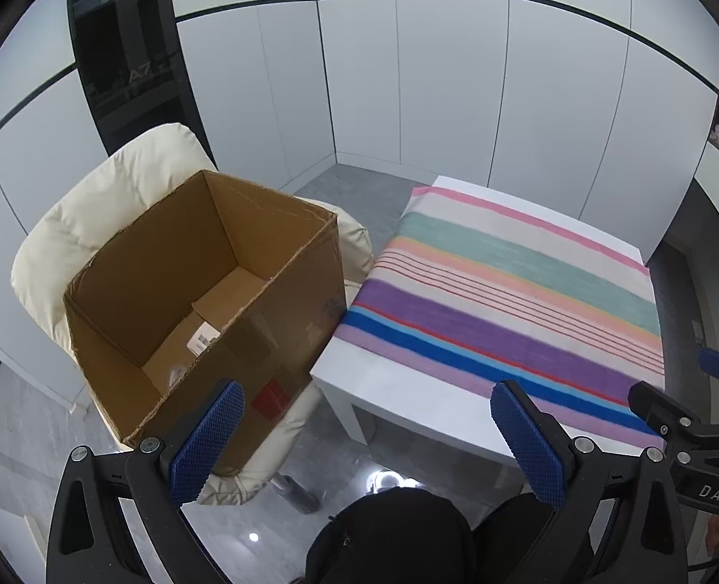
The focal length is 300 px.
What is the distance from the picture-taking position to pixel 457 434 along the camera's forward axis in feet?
0.996

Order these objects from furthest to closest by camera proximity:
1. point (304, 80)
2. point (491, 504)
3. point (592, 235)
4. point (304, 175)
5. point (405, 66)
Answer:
1. point (304, 175)
2. point (304, 80)
3. point (405, 66)
4. point (491, 504)
5. point (592, 235)

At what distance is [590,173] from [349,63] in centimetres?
120.9

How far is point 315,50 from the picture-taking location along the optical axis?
1098mm

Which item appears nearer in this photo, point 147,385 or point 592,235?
point 147,385

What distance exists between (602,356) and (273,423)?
0.494 metres

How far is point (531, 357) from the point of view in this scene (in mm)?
349

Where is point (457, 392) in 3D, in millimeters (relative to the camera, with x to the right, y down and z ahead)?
(119, 123, 334)

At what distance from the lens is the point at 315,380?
37.9 centimetres

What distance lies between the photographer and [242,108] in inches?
38.53

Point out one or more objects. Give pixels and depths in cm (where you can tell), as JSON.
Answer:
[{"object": "cream padded chair", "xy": [104, 202]}, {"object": "tabletop", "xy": [417, 405], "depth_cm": 33.1}, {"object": "open cardboard box", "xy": [215, 279], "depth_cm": 51.0}]

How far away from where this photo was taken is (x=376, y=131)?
1.369 m

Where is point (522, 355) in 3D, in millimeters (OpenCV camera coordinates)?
(221, 86, 354)

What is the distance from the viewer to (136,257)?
345 mm

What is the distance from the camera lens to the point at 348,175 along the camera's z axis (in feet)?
5.111

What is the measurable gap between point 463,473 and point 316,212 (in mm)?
711

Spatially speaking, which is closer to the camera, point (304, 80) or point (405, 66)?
point (405, 66)

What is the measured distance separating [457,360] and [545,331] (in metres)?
0.149
